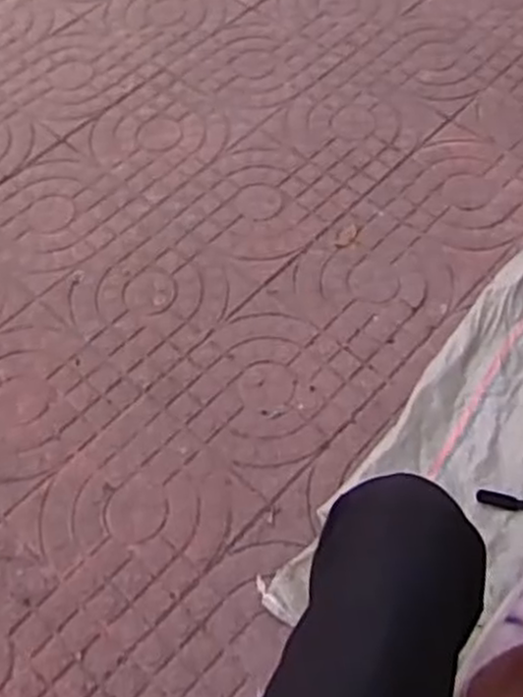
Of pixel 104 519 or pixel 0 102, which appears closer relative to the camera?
pixel 104 519

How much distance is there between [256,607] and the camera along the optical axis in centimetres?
97.6

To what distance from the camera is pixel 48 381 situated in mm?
1156

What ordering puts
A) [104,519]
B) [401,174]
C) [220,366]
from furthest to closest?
[401,174] → [220,366] → [104,519]

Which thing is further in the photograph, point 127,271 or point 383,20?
point 383,20

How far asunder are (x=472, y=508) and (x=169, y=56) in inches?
40.88

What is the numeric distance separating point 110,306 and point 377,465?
482 mm

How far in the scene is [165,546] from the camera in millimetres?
1027

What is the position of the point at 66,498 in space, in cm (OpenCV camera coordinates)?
(-26.3, 20.2, 106.3)

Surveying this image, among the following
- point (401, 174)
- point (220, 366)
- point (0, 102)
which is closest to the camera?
point (220, 366)

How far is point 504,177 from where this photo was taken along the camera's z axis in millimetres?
1321

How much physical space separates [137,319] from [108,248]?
0.159 m

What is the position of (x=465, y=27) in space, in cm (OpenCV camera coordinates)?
(41.2, -64.9, 151.8)

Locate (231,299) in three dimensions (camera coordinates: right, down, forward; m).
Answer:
(-0.047, -0.078, 1.224)

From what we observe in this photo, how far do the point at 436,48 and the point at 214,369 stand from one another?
819mm

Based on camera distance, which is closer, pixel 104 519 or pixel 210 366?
pixel 104 519

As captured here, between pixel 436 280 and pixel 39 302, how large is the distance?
634mm

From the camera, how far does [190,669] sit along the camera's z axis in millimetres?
952

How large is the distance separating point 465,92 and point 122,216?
27.27 inches

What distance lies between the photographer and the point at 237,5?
1.605 metres

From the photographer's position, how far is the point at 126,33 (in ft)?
5.106

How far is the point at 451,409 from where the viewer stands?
1104 mm

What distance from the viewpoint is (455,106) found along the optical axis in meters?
1.432
